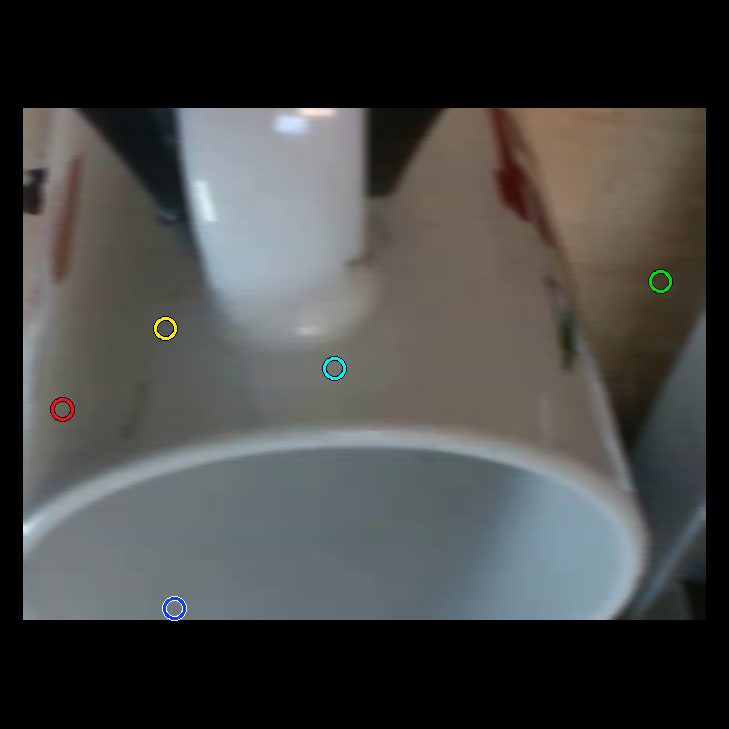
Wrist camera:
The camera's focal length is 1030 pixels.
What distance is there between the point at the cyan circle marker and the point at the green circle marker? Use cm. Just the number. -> 14.0
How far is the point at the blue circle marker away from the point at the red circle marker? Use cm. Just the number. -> 5.3
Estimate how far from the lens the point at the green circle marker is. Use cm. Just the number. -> 22.9
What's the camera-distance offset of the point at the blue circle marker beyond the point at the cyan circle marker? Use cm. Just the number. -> 5.3
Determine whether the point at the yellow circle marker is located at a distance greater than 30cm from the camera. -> no
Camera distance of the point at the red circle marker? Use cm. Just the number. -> 11.9
